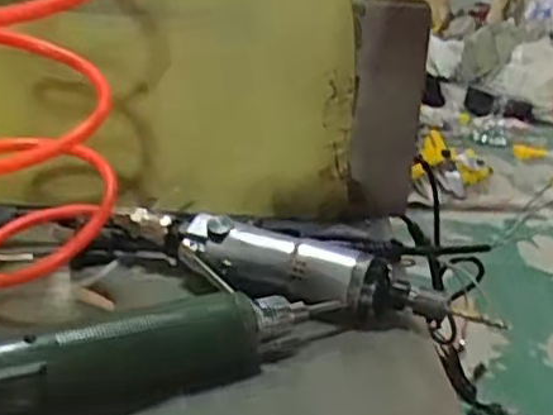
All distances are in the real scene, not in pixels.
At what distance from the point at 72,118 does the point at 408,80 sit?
283 millimetres

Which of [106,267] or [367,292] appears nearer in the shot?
[367,292]

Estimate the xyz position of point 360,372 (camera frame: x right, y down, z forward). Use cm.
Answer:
(4.8, 9.5, 42.8)

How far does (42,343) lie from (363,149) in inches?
13.66

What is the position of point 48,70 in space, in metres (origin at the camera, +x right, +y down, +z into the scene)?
(-0.175, -0.106, 0.582)

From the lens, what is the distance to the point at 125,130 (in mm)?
630

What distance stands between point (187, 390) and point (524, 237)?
254.4 cm

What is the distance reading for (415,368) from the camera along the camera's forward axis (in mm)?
429

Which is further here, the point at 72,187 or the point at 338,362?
the point at 72,187

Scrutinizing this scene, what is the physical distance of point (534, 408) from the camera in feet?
5.553

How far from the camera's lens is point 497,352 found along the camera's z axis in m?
1.885

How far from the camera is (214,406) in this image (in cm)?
38.6

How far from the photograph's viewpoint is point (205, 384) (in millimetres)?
398

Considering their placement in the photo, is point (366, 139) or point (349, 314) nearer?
point (349, 314)

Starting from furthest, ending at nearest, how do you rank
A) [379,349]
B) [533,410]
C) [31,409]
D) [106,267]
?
[533,410], [106,267], [379,349], [31,409]

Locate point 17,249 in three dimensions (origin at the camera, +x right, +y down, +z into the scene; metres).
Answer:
(-0.191, 0.031, 0.559)

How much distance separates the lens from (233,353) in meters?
0.415

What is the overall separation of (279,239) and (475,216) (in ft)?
8.168

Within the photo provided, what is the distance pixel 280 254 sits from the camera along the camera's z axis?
0.503 m

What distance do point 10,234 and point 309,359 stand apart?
251mm

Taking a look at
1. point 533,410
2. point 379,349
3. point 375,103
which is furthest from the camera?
point 533,410

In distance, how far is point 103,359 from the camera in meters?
0.375

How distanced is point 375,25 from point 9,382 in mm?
399
